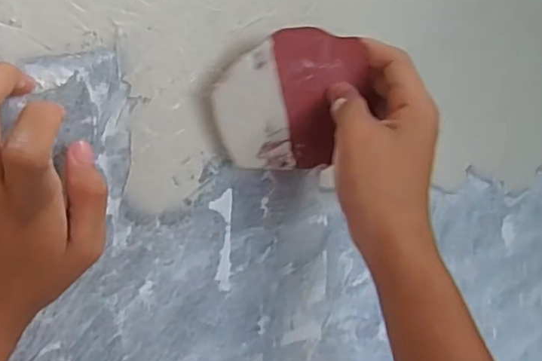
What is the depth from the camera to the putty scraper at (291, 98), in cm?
35.9
